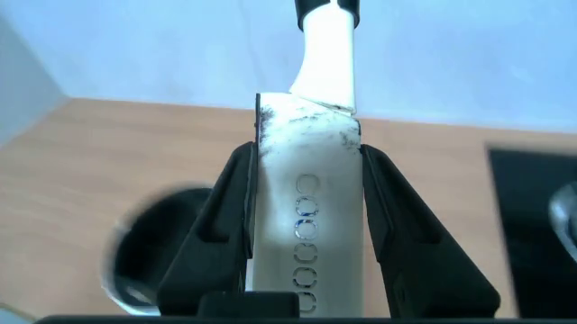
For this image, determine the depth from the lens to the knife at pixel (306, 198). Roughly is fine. approx. 5 inches
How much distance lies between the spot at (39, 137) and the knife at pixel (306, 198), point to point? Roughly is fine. approx. 46 inches
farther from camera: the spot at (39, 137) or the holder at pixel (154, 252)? the spot at (39, 137)
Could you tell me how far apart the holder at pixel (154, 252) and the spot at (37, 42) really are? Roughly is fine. approx. 38 inches
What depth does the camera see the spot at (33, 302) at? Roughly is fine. approx. 20 inches
